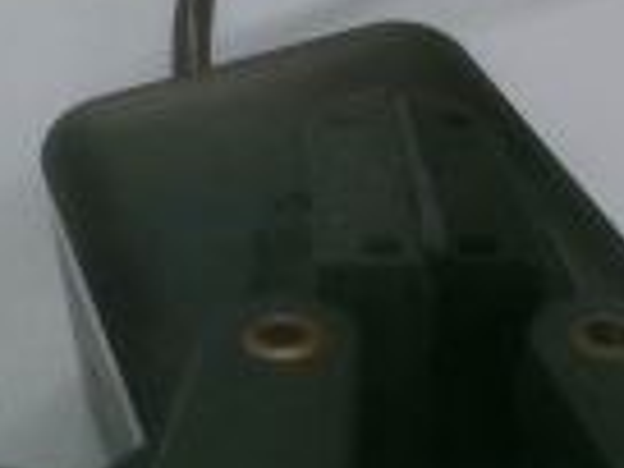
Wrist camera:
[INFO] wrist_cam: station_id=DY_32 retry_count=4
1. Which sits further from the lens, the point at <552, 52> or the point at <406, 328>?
It's the point at <552, 52>.
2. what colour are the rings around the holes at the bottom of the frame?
They're a brassy gold colour.
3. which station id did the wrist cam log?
The logged station id is DY_32.
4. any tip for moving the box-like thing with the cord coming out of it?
Don't tug or snag the cord.
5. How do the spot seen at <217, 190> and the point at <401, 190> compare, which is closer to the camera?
The point at <401, 190> is closest.
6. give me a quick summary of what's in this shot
A blurry close-up of dark gripper parts over a dark, round-cornered object with a cord or cable at its top edge, on a pale surface.
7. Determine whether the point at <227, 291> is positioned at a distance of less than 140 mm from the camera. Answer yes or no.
yes
